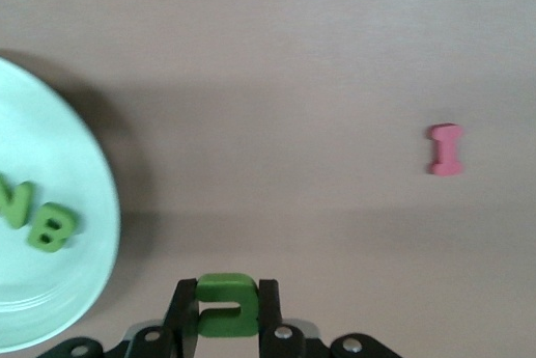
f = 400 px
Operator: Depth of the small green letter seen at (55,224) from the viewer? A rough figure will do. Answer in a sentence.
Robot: Looking through the camera, the small green letter seen at (55,224) is about 26 centimeters away.
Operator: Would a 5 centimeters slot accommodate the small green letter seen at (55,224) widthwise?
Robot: yes
